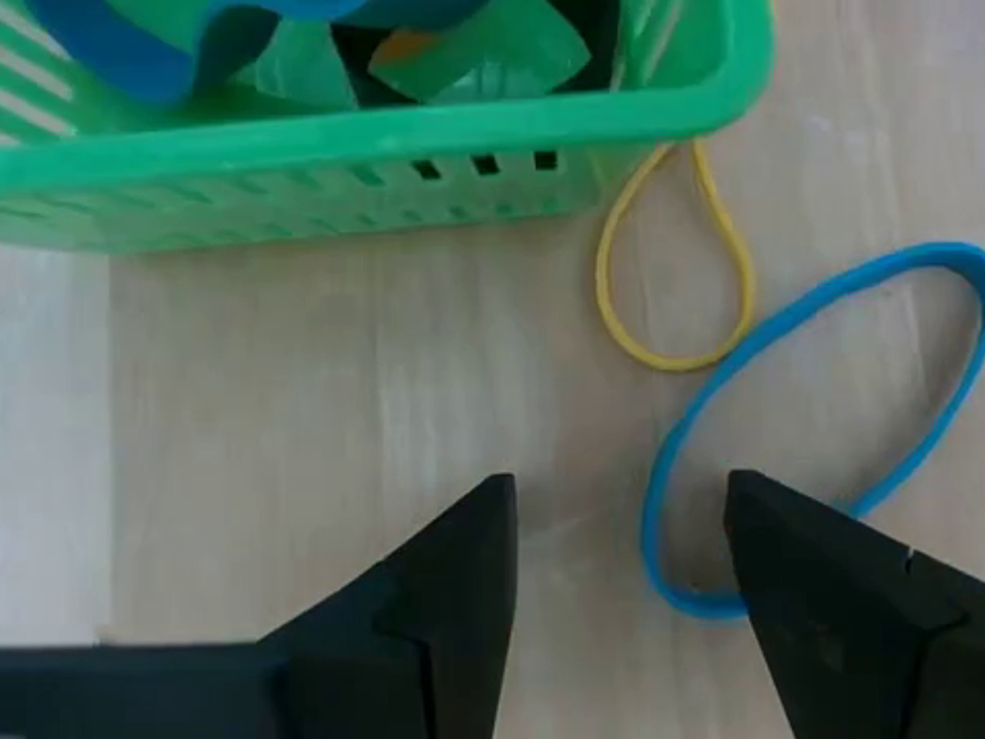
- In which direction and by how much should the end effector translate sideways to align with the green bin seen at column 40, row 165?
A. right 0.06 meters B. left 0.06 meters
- B
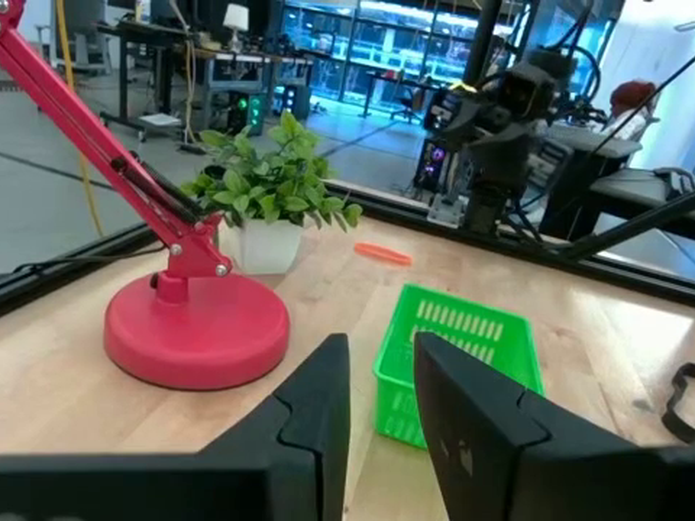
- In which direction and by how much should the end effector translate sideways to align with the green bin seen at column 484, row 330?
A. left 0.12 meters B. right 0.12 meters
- B
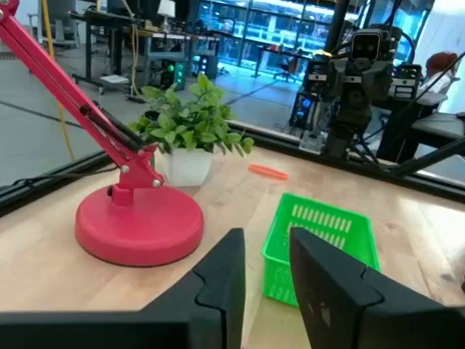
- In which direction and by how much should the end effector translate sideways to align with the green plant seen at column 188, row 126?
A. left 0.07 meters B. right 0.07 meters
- A
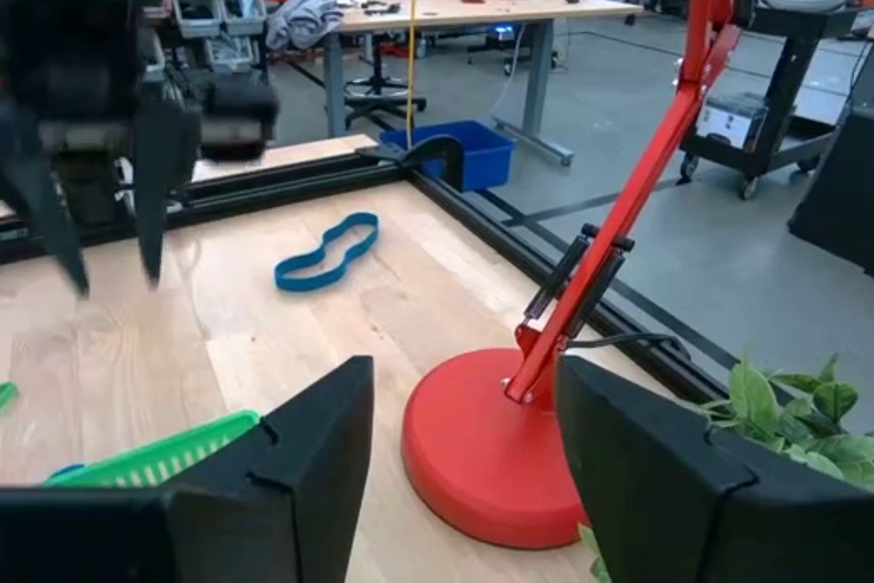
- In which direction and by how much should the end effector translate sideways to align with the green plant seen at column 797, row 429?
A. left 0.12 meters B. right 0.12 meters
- B
